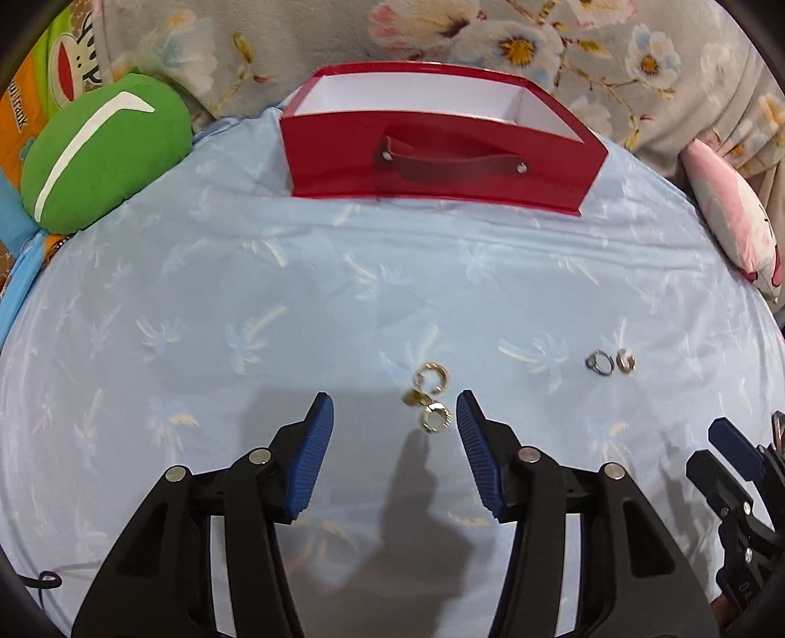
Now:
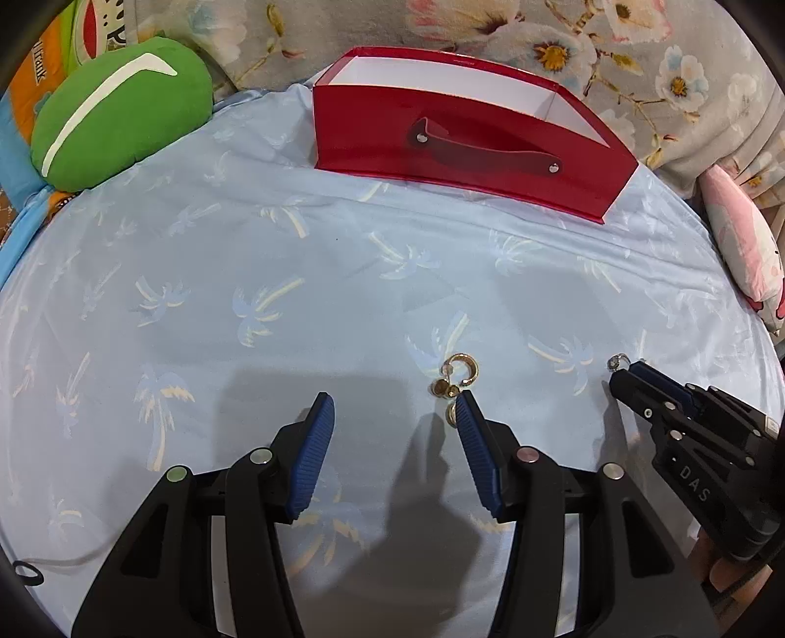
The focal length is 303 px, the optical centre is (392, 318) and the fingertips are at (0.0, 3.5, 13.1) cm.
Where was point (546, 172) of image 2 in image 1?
[516, 172]
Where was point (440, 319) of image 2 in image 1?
[412, 332]
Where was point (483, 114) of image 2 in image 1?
[446, 125]
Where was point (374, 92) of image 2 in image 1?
[337, 118]
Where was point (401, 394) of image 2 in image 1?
[377, 405]
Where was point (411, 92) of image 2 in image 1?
[373, 113]
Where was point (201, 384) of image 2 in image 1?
[203, 411]
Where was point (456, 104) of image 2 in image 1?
[418, 119]
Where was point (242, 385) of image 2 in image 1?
[239, 409]
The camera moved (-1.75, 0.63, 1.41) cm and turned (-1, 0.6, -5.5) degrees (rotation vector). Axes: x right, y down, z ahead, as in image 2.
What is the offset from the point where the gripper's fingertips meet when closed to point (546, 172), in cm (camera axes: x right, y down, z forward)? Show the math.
Same point in image 1: (516, 172)
Lens distortion: too large to triangulate
Estimated depth ≈ 23.9 cm
Right of the camera ≈ 14.8 cm
Down from the camera ≈ -14.1 cm
Offset = (right, down, depth) - fingertips = (14.8, -14.1, 23.9) - (0.0, 3.5, 13.1) = (14.8, -17.6, 10.8) cm
Between the fingers? no
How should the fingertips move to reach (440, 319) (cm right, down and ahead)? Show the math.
Same point in image 1: (412, 332)
Lens distortion: small
Corrected for the turn = (412, 332) rotated by (1, -0.6, 5.5) degrees = (408, 328)
Parallax in x = 408 - 440 = -32 px
Pixels from centre = 408 - 392 = 16 px
Depth = (focal length * move right - pixels from centre * move ahead) / parallax = (303 * (-1.75) - 16 * 1.41) / (-32) = (-530.25 - 22.56) / (-32) = -552.81 / (-32) = 17.3 cm
Right of the camera = (x - centre x) * depth / focal length = (440 - 392) * 17.3 / 303 = 2.7 cm
Down from the camera = (y - centre y) * depth / focal length = (319 - 318) * 17.3 / 303 = 0.1 cm
Offset = (right, down, depth) - fingertips = (2.7, 0.1, 17.3) - (0.0, 3.5, 13.1) = (2.7, -3.4, 4.2) cm
Between the fingers? no
